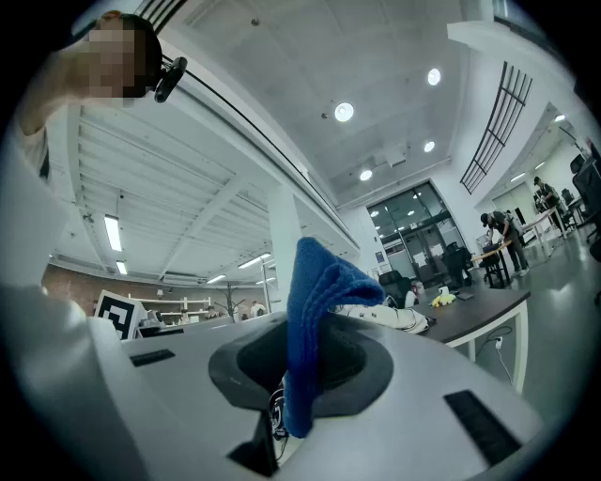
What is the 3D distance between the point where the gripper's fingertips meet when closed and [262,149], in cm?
173.0

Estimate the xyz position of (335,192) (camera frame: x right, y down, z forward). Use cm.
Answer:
(167.1, -260.9, 716.7)

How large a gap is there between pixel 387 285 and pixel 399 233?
16.407 ft

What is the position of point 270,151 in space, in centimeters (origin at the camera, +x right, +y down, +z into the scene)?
(-37.9, -102.1, 143.1)

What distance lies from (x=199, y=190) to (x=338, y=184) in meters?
6.392

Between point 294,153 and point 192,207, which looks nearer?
point 192,207

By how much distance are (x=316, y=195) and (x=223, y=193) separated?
4.913ft

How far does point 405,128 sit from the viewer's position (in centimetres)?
397.7

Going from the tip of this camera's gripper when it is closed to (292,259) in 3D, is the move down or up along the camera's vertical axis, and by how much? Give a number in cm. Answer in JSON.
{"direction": "down", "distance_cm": 11.3}

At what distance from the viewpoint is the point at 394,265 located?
550.0 centimetres

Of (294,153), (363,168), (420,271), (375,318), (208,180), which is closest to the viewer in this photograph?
(375,318)

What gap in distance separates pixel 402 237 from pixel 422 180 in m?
2.903

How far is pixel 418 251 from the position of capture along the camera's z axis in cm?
509.5

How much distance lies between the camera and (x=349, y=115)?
9.335 feet

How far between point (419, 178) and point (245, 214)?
745.3 cm

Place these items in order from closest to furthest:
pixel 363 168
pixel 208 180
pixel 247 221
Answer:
pixel 208 180 < pixel 247 221 < pixel 363 168

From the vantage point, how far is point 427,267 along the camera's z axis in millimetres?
4730

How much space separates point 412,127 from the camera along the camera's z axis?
12.677 feet

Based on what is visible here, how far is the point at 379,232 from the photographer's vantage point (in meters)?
6.163

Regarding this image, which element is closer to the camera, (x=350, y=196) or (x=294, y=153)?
(x=294, y=153)

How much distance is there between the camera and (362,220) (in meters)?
6.438

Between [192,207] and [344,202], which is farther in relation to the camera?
[344,202]

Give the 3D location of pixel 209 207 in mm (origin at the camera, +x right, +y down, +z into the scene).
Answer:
(-1374, -498, 1809)

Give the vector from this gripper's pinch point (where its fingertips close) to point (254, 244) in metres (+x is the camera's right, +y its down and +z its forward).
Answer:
(-1.225, 0.033, 3.321)

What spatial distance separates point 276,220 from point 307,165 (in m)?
3.611

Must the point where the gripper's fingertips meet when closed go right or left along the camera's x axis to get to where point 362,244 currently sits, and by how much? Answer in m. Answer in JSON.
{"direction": "right", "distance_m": 2.656}

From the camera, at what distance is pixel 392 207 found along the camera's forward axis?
6089mm
